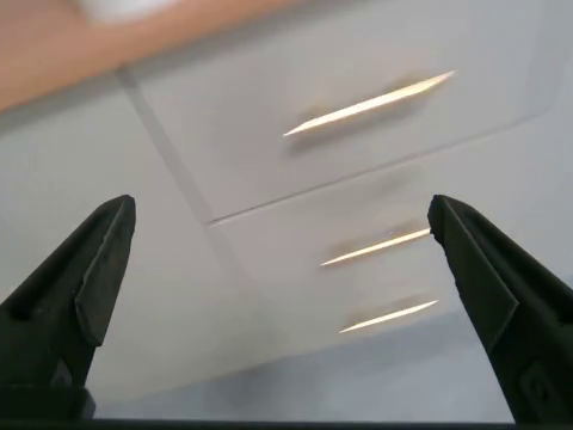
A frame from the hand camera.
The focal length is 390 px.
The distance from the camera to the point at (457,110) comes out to 39.5 centimeters.
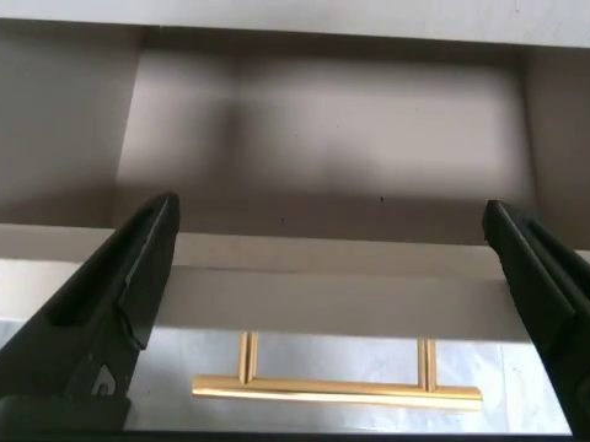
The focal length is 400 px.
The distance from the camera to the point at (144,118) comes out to 32.9 centimeters.
